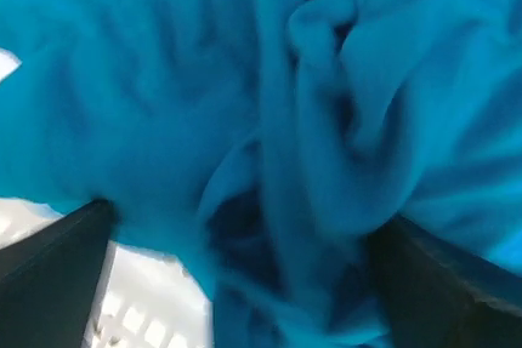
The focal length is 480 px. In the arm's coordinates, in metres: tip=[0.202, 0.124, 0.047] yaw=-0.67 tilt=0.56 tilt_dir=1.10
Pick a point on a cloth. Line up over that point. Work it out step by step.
Cloth: at (351, 35)
Spot straight below the gripper: (237, 209)
Error right in the image ≈ 0.031 m
Error up in the image ≈ 0.055 m
Image right, in the arm's axes = (cos(yaw), sin(yaw)) = (cos(-0.67), sin(-0.67)) = (0.784, -0.621)
Image up, in the arm's axes = (-sin(yaw), cos(yaw)) = (0.621, 0.784)
Move = error right * image right + error up * image up = 0.031 * (0.784, -0.621) + 0.055 * (0.621, 0.784) = (0.058, 0.024) m
Target = tip + move = (0.202, 0.124) + (0.058, 0.024) = (0.260, 0.148) m
Length of the move = sqrt(0.058^2 + 0.024^2) = 0.063 m
Lined up to begin with (within 0.02 m)? 0.063 >= 0.02, so no
